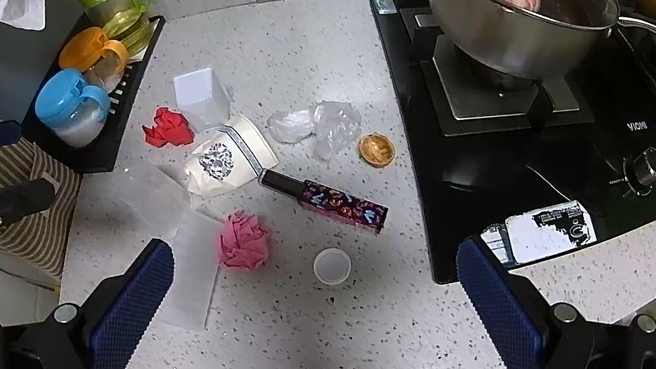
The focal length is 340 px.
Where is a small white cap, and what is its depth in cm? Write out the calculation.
Pixel: (331, 267)
Edges: (318, 253), (346, 280)
Apparent size = sqrt((346 - 318)**2 + (280 - 253)**2) = 39 px
Actual size ~ 3.4 cm
Depth = focal length * actual size / apparent size = 340 * 3.4 / 39 = 29.6 cm
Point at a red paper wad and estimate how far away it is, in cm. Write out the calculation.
Pixel: (169, 126)
Edges: (166, 107), (169, 144)
Apparent size = sqrt((169 - 166)**2 + (144 - 107)**2) = 37 px
Actual size ~ 4.2 cm
Depth = focal length * actual size / apparent size = 340 * 4.2 / 37 = 38.6 cm
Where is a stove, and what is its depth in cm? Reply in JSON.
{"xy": [534, 131], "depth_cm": 32.9}
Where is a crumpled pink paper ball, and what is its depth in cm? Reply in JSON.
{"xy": [244, 242], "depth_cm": 28.3}
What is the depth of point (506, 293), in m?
0.074
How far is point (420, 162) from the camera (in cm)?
33.2
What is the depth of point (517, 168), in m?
0.310
